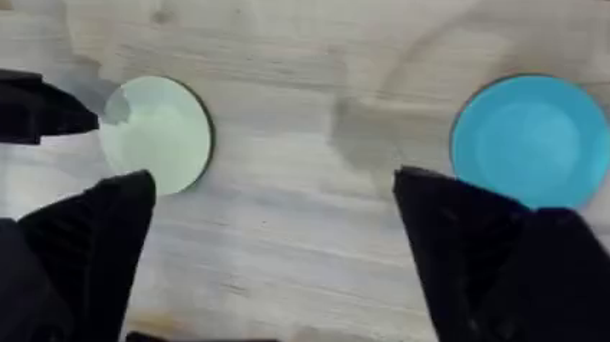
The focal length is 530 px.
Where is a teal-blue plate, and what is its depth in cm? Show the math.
Position in the image: (531, 141)
Endpoints: (461, 109), (608, 167)
Apparent size = √((608 − 461)² + (167 − 109)²) = 158 px
Physical size ≈ 11.7 cm
Distance from the camera = focal length × physical size / apparent size = 530 × 11.7 / 158 = 39.2 cm
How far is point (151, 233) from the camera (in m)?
0.527
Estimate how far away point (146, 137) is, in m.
0.510
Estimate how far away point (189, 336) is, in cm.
53.5
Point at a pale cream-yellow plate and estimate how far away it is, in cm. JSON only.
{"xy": [158, 132], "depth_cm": 50.6}
